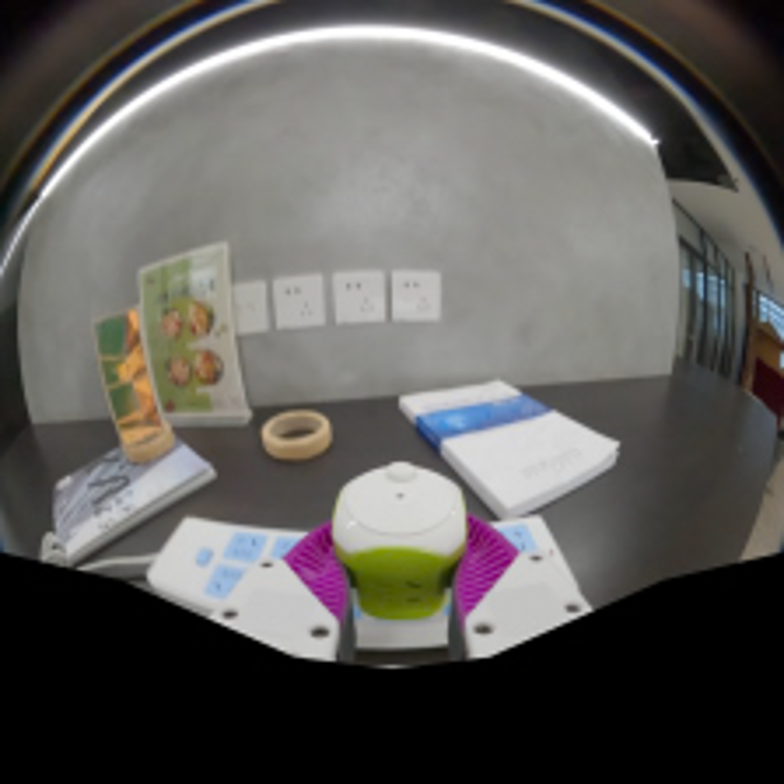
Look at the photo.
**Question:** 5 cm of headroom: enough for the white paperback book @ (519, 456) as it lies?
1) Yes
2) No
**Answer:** 1)

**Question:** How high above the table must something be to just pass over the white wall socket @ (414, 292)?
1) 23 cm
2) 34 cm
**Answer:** 1)

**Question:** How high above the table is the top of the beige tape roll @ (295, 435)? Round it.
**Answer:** 3 cm.

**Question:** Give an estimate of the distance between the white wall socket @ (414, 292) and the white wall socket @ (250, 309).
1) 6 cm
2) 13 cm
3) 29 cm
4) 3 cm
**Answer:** 3)

